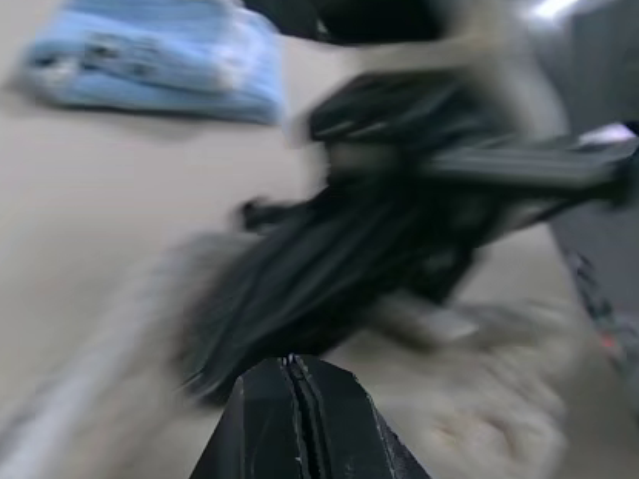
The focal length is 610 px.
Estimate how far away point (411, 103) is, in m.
0.149
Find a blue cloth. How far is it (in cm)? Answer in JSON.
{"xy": [137, 40], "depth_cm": 36.1}
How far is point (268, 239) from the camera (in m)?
0.158
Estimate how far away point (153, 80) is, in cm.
36.2
